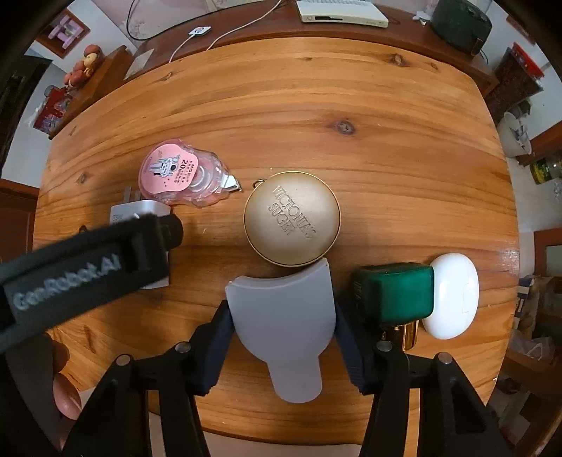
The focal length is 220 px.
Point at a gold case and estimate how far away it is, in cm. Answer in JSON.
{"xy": [291, 218], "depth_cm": 11.0}
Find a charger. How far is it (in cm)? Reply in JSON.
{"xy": [140, 210], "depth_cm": 11.0}
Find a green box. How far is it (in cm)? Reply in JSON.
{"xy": [393, 293], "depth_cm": 8.4}
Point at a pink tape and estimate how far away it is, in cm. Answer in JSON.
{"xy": [175, 175], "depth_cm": 11.9}
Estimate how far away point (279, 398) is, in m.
0.12
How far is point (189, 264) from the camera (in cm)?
13.3
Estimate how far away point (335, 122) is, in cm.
12.7
